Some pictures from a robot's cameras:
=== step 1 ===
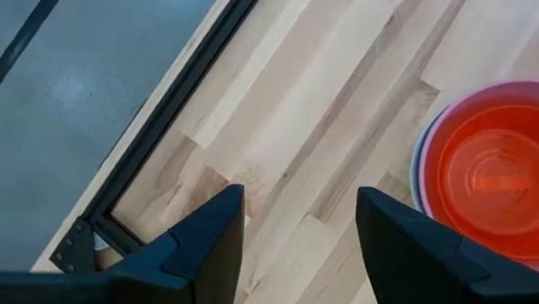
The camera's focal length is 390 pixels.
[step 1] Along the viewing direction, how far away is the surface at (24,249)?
Around 1357 mm.
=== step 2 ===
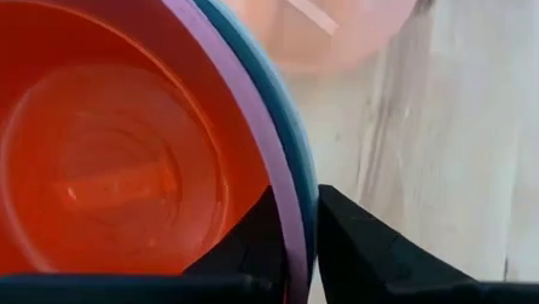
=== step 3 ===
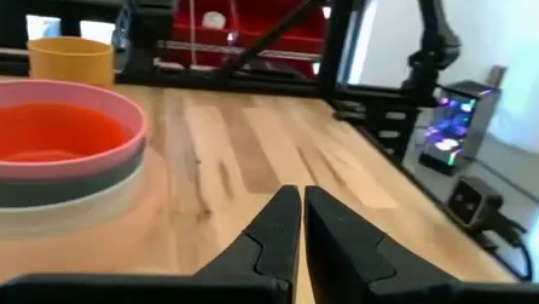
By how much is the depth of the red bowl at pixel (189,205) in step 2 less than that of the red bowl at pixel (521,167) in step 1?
195 mm.
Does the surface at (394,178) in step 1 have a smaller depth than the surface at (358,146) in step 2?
No.
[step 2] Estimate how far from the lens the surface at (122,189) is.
Around 152 mm.
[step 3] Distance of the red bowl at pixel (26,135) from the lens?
Around 327 mm.
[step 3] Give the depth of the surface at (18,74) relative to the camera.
Around 662 mm.
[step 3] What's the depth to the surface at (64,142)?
Around 339 mm.
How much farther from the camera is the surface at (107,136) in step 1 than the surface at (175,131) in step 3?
809 mm.
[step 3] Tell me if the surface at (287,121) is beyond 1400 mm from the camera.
No.
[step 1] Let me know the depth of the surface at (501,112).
Around 324 mm.
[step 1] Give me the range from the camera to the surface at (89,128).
Around 1362 mm.
